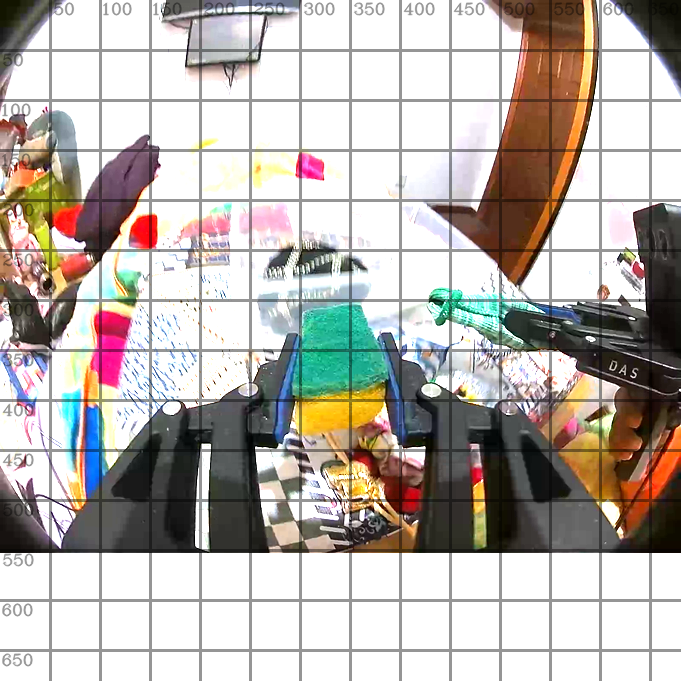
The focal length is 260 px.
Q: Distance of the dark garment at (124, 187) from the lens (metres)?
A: 0.505
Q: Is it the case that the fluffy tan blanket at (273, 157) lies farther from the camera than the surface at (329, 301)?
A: Yes
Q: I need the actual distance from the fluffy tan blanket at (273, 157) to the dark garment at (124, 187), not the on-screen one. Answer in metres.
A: 0.442
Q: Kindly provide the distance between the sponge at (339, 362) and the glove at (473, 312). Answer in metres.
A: 0.113
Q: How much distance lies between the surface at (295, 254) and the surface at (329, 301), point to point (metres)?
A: 0.091
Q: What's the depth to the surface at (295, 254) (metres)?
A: 0.262
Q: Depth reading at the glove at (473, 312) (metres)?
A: 0.162
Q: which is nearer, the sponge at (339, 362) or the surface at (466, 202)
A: sponge at (339, 362)
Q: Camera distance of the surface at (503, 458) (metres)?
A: 0.047
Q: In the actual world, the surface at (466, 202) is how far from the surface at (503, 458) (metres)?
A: 2.485
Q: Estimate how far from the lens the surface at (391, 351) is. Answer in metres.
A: 0.101
